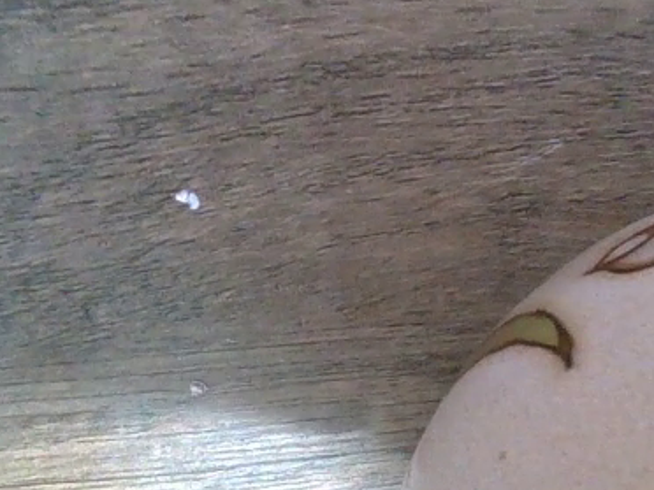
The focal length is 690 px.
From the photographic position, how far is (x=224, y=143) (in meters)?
0.085

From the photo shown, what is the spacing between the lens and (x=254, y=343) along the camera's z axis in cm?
9.8

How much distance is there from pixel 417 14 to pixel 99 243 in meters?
0.047

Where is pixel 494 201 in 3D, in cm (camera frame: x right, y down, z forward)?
(2.3, -0.6, 9.2)

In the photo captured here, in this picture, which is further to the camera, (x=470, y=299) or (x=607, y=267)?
(x=470, y=299)

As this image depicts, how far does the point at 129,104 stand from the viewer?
82mm

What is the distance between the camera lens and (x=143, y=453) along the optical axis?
10.5 cm

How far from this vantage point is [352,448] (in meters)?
0.110

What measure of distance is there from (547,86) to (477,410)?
0.041 metres

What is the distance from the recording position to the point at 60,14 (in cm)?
7.7

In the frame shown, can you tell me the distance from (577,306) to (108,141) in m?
0.057

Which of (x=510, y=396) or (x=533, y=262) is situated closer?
(x=510, y=396)

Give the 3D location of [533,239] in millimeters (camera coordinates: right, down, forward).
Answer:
(29, -1, 95)

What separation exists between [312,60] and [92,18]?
2.3 centimetres

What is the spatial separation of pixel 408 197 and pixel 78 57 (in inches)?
1.63

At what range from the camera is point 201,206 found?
0.289ft

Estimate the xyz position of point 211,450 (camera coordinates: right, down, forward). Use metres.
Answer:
(-0.018, 0.032, 0.106)

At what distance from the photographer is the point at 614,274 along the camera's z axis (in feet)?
0.248

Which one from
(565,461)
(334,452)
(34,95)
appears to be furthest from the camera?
(334,452)

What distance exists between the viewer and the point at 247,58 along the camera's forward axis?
0.081 metres

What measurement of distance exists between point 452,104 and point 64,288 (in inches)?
2.13

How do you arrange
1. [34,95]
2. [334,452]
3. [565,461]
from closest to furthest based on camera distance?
[565,461] < [34,95] < [334,452]
